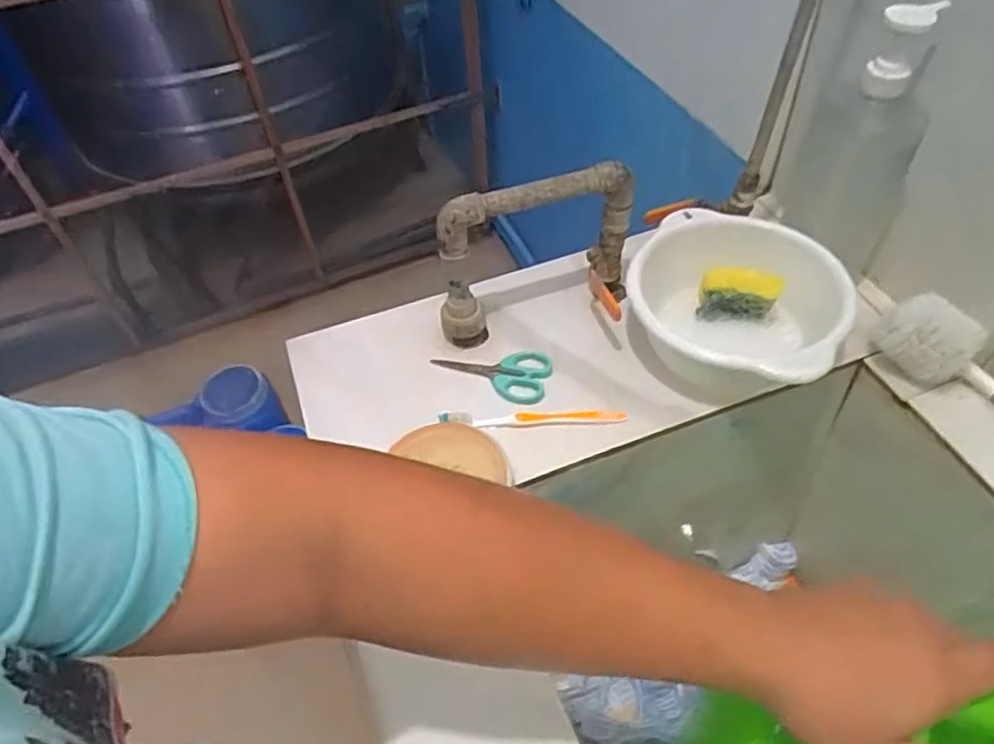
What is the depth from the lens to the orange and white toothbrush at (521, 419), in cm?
64.0
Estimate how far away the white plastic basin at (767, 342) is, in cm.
66.2
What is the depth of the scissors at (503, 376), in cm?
68.3
